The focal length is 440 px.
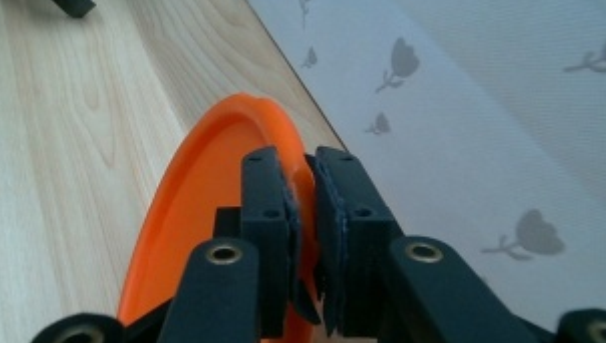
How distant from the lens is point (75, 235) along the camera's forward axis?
22.4 centimetres

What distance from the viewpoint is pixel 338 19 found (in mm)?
248

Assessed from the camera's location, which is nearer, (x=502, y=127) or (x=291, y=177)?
(x=291, y=177)

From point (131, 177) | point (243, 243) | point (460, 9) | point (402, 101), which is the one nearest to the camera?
point (243, 243)

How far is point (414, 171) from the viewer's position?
23.1 cm

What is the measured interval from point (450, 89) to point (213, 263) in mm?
155

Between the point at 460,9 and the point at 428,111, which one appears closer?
the point at 460,9

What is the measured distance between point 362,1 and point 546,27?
101 millimetres

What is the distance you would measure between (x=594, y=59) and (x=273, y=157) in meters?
0.104

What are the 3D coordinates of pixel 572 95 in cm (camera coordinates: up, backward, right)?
(2.5, -14.8, 8.6)

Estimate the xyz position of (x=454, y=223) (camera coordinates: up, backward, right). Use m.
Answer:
(-0.025, -0.217, 0.071)

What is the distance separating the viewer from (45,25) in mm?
309

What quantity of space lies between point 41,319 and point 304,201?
0.172 m

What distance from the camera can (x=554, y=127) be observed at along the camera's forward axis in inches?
6.18

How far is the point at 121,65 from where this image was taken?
0.988 ft

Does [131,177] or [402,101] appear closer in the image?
[402,101]

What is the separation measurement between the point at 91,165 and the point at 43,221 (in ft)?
0.138

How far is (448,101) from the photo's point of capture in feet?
0.643

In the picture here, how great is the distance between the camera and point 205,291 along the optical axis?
0.061 m

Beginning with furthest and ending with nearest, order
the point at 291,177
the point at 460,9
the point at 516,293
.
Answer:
the point at 516,293, the point at 460,9, the point at 291,177

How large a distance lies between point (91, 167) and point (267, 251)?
0.208 meters

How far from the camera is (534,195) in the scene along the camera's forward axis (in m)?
0.173

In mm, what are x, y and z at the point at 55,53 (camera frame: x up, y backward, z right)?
(86, -295, -179)
